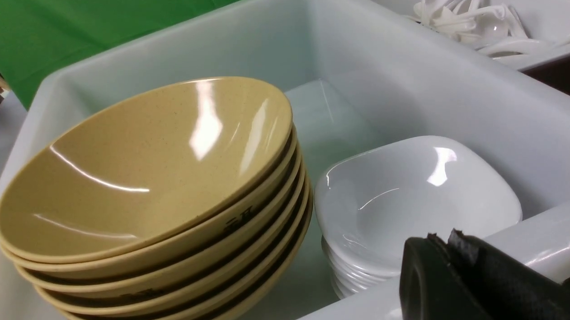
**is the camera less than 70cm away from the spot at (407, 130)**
yes

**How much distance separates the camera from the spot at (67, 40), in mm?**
611

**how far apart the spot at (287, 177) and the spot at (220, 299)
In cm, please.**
9

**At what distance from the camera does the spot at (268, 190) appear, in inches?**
10

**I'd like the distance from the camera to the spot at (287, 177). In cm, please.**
28

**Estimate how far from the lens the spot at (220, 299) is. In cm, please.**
26

